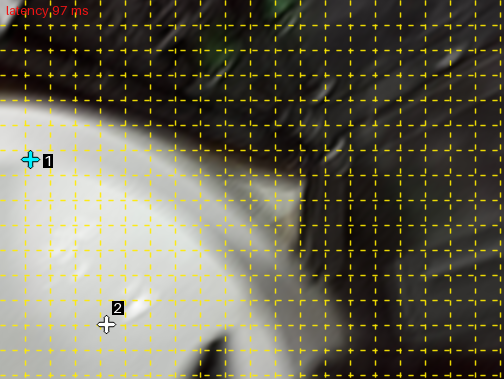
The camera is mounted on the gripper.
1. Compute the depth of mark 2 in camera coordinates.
5.9 inches
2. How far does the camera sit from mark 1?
4.1 inches
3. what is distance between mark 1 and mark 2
3.2 inches
